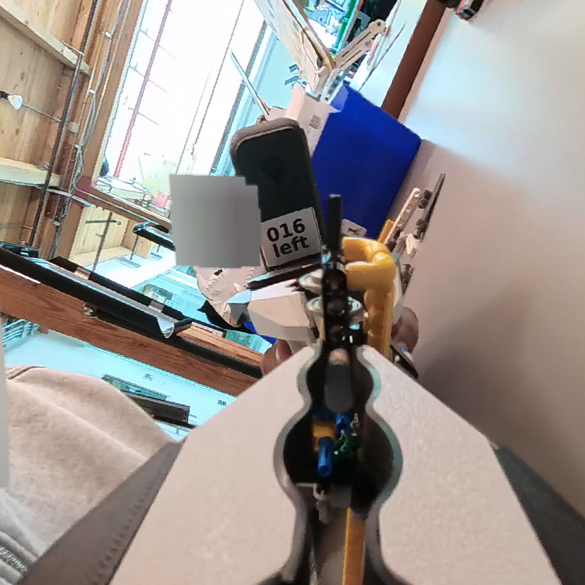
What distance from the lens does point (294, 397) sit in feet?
0.346

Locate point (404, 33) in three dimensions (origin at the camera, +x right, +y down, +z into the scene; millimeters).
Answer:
(195, -408, 925)

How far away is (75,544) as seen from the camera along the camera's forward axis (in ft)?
0.235

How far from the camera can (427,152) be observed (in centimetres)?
54.2

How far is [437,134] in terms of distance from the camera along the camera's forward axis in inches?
20.82

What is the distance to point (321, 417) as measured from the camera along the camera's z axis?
0.497 feet

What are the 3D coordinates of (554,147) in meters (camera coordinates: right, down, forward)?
(0.140, -0.072, 0.272)

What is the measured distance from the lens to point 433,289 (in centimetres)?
35.4

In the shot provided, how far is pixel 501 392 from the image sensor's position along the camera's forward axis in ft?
0.700

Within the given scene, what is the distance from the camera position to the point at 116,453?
33.2 centimetres

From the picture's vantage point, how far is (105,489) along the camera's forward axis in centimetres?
29.6
